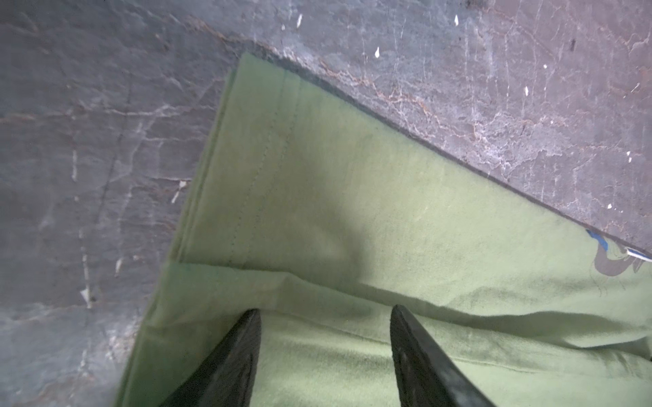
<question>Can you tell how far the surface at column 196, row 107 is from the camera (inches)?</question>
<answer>3.5 inches</answer>
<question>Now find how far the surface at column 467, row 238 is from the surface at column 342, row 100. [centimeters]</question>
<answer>10.5 centimeters</answer>
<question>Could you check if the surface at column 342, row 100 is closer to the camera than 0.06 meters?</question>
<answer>no</answer>
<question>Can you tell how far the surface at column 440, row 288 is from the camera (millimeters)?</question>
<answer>130 millimeters</answer>
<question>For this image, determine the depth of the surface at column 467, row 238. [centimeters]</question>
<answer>13.6 centimeters</answer>
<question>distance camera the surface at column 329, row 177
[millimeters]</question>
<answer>106 millimeters</answer>
